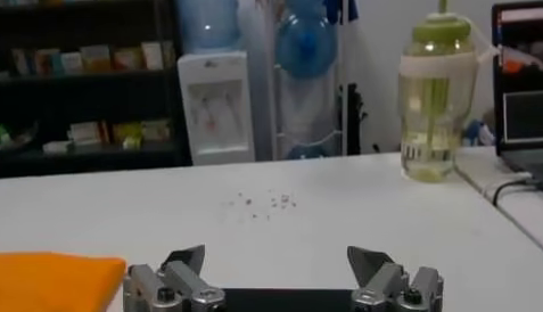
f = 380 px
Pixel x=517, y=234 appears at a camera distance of 41.3 cm.
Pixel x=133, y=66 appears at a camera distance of 179.7 cm.
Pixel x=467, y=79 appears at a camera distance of 50.9 cm.
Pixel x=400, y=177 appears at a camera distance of 54.2 cm.
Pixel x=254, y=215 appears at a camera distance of 48.2 cm.
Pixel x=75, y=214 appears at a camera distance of 50.8 cm.
